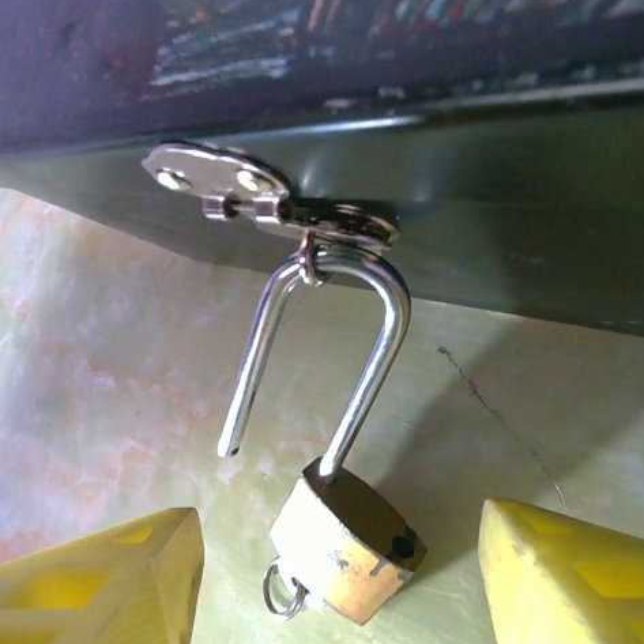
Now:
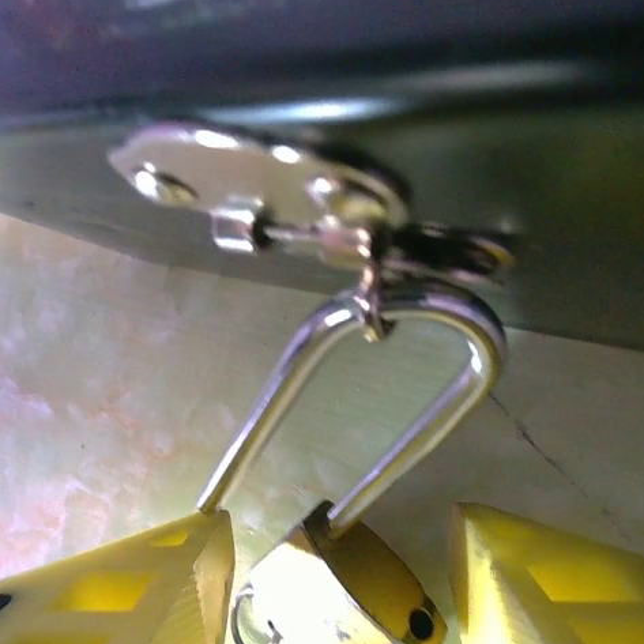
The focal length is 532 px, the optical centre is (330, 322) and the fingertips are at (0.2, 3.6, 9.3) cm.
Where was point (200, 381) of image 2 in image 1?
[232, 357]
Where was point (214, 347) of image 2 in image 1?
[244, 329]
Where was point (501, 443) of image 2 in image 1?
[458, 399]
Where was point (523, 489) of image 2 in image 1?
[473, 437]
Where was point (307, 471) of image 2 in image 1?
[310, 427]
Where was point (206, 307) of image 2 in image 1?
[239, 297]
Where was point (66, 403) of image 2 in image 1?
[127, 377]
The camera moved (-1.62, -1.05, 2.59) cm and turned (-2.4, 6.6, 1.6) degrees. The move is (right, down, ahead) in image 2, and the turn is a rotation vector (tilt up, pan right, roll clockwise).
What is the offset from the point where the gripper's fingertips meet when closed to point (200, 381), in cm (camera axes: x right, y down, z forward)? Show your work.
In image 1: (232, 357)
Lens distortion: small
With the camera's turn undone = (232, 357) rotated by (2.4, -6.6, -1.6) degrees = (168, 339)
Shift in y = 339 − 381 = -42 px
Pixels from centre = 339 − 322 = 17 px
Depth = (focal length × move down − pixels from centre × move ahead) ÷ shift = (532 × (-1.05) − 17 × 2.59) ÷ (-42) = (-558.6 − 44.03) ÷ (-42) = -602.63 ÷ (-42) = 14.3 cm
Right of the camera = (x − centre x) × depth ÷ focal length = (200 − 330) × 14.3 ÷ 532 = -3.5 cm
Down from the camera = (y − centre y) × depth ÷ focal length = (381 − 322) × 14.3 ÷ 532 = 1.6 cm
Offset = (right, down, depth) − fingertips = (-3.5, 1.6, 14.3) − (0.2, 3.6, 9.3) = (-3.7, -2.0, 5.0) cm
Would closing now pinch that exact spot? no
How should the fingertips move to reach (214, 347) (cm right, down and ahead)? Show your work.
In image 1: (244, 329)
Lens distortion: small
With the camera's turn undone = (244, 329) rotated by (2.4, -6.6, -1.6) degrees = (180, 310)
Shift in y = 310 − 347 = -37 px
Pixels from centre = 310 − 322 = -12 px
Depth = (focal length × move down − pixels from centre × move ahead) ÷ shift = (532 × (-1.05) − (-12) × 2.59) ÷ (-37) = (-558.6 − (-31.08)) ÷ (-37) = -527.52 ÷ (-37) = 14.3 cm
Right of the camera = (x − centre x) × depth ÷ focal length = (214 − 330) × 14.3 ÷ 532 = -3.1 cm
Down from the camera = (y − centre y) × depth ÷ focal length = (347 − 322) × 14.3 ÷ 532 = 0.7 cm
Offset = (right, down, depth) − fingertips = (-3.1, 0.7, 14.3) − (0.2, 3.6, 9.3) = (-3.3, -2.9, 5.0) cm
Would closing now pinch that exact spot? no
